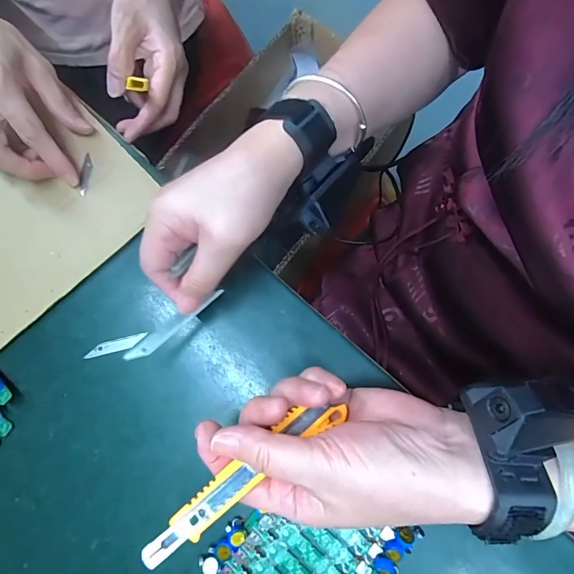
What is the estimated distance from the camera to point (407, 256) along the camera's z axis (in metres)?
0.379

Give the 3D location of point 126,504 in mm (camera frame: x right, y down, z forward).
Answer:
(-114, 154, 268)

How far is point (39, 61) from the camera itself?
318 millimetres

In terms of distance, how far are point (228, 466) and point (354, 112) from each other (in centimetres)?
25.4

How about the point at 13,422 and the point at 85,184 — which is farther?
the point at 85,184

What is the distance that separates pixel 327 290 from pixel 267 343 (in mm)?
143

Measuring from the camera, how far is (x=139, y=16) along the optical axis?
1.058 feet

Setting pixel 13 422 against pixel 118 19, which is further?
pixel 118 19

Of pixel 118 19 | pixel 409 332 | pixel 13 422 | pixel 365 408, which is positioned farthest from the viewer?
pixel 409 332

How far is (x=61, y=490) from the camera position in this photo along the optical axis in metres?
0.273

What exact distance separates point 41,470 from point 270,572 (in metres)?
0.180

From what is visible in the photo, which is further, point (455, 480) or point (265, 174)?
point (265, 174)

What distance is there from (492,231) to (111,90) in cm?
34.1

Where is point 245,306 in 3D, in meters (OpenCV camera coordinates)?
(-0.033, 0.015, 0.303)

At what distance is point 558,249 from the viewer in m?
0.208

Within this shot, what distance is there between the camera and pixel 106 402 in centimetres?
28.7

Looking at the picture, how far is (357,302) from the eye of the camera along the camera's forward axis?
400 mm

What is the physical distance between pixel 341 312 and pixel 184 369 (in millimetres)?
178

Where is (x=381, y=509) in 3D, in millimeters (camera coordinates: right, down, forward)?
(45, 107, 182)

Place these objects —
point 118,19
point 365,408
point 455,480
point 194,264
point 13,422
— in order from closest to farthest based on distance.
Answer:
1. point 455,480
2. point 365,408
3. point 194,264
4. point 13,422
5. point 118,19

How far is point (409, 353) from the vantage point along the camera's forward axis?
39.1 cm

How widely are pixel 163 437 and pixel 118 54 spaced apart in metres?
0.320

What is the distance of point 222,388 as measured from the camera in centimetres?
28.9
